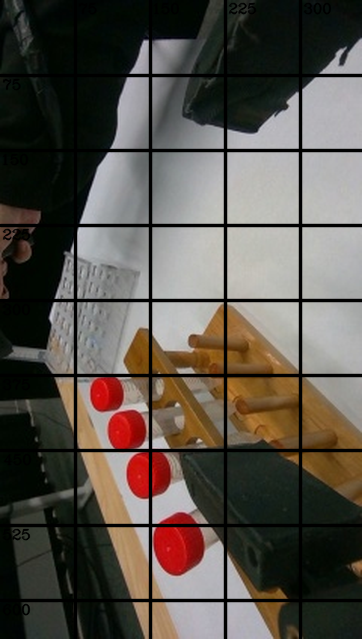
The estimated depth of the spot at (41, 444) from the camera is 237.9 cm.
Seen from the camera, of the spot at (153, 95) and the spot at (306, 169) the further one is the spot at (153, 95).
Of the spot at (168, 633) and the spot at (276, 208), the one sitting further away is the spot at (168, 633).
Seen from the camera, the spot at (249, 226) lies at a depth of 29.0 cm.
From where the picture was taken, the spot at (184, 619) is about 30.4 cm away.
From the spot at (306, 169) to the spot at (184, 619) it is 41.0 cm.
